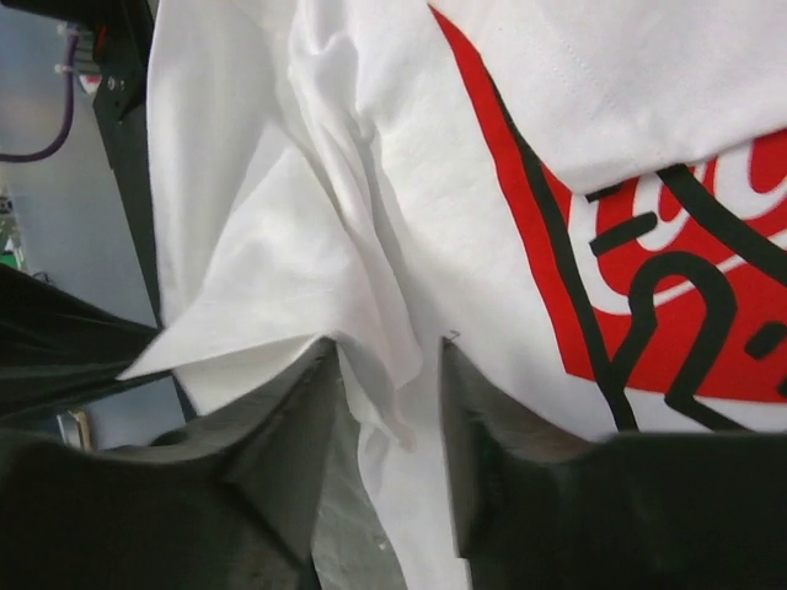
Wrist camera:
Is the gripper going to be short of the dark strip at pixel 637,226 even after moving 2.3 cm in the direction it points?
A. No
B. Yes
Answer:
B
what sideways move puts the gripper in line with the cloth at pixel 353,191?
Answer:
1.8 cm left
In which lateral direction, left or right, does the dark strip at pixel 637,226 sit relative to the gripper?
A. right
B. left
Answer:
A
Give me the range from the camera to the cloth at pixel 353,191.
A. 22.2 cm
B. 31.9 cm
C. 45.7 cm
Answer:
A
